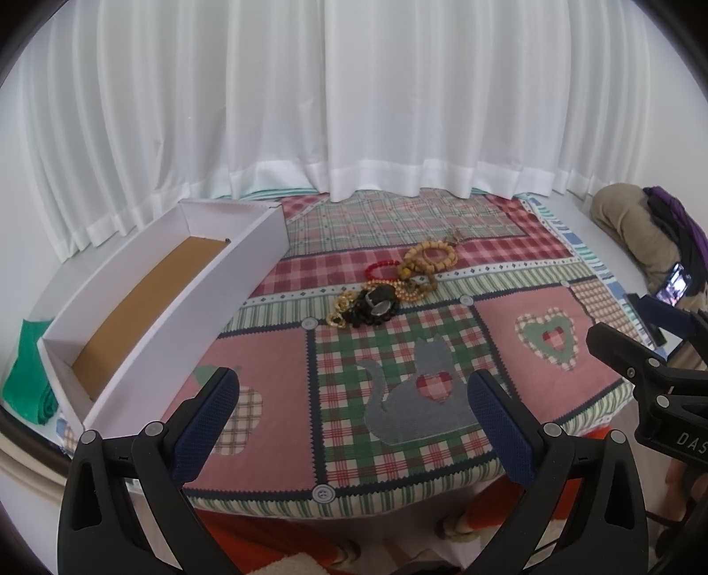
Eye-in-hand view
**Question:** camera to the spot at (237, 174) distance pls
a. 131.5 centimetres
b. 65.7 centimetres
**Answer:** b.

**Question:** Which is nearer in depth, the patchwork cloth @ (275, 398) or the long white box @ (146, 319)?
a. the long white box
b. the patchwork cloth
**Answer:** b.

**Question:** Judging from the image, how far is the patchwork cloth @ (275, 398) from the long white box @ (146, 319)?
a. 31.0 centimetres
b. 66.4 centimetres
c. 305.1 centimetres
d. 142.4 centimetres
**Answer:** a.

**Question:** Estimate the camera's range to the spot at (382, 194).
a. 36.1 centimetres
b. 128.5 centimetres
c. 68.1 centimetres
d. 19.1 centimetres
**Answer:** c.

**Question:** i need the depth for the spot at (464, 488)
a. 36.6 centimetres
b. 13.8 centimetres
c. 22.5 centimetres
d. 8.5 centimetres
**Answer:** c.

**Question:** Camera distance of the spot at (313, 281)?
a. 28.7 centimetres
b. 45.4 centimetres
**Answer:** b.

